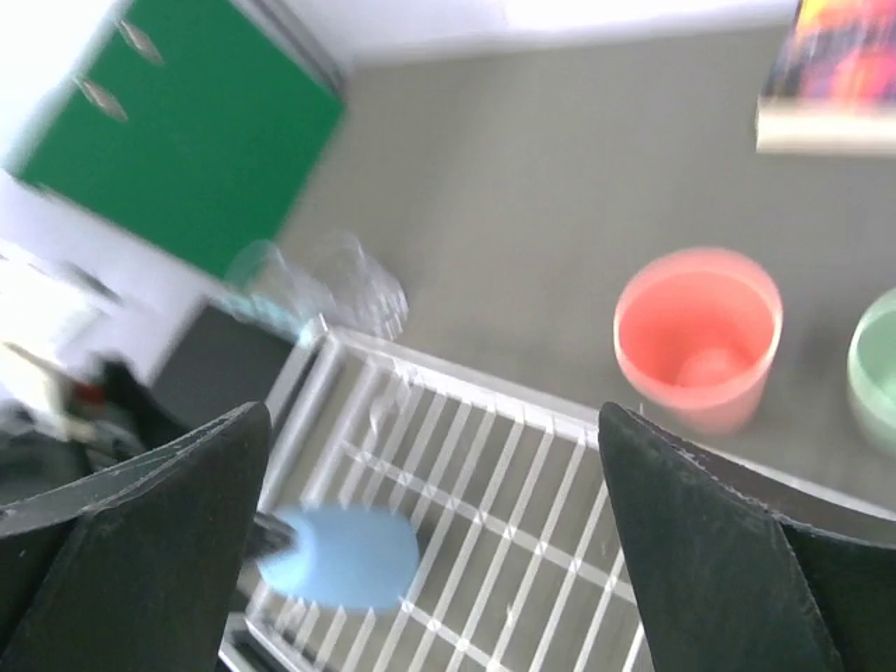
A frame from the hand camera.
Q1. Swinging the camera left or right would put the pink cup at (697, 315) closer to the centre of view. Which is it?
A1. right

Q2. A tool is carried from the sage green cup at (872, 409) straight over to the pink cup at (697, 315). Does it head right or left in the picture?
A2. left

